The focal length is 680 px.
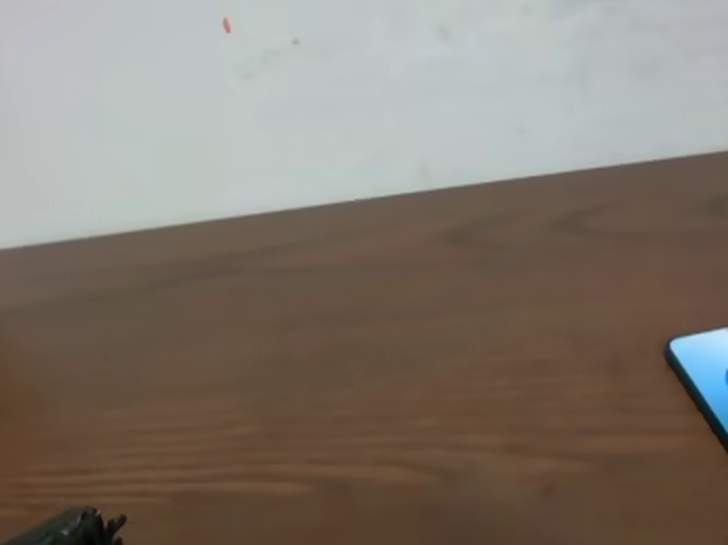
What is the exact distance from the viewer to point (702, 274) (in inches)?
16.26

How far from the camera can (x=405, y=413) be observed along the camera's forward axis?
14.28 inches

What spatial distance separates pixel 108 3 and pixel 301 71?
0.539 feet

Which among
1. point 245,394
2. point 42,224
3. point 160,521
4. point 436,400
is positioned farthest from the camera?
point 42,224

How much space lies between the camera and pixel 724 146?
0.56 m

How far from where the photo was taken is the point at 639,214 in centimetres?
49.8

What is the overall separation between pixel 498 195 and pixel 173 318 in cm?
28.4

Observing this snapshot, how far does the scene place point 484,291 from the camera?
1.478 feet

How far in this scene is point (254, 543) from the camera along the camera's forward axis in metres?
0.31

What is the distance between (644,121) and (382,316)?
0.30 metres

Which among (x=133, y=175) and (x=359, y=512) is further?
(x=133, y=175)

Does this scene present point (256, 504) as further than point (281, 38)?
No

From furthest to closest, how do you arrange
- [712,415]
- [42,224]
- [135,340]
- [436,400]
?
[42,224]
[135,340]
[436,400]
[712,415]

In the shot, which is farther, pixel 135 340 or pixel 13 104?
pixel 13 104

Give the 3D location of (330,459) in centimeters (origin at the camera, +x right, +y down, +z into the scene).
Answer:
(-1.6, 9.6, 34.5)

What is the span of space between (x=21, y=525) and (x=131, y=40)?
15.91 inches

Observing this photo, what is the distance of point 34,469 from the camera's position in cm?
39.2

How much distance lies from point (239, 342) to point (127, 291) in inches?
6.02

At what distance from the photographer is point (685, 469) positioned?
287 millimetres

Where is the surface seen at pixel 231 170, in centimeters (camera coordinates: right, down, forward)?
(-12.0, -9.3, 63.9)

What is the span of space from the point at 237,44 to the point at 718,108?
0.41 m

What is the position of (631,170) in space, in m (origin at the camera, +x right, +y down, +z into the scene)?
(0.231, -0.088, 0.566)

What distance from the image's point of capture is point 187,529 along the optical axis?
12.80 inches
